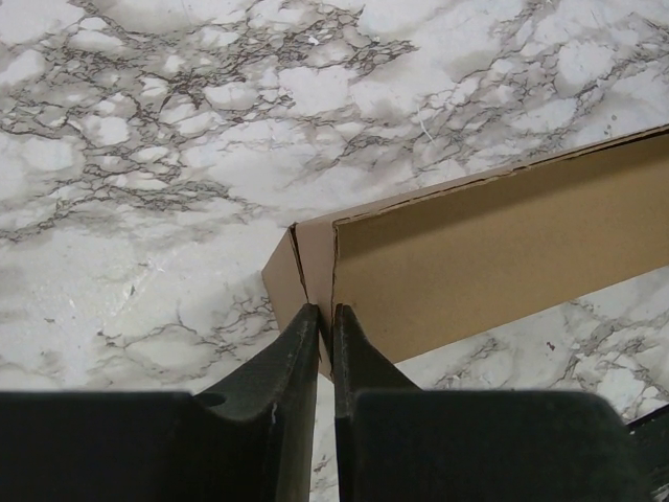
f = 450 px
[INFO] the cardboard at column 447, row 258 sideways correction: 4.7 cm to the right.
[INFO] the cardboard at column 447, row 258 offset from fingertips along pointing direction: 3.4 cm.
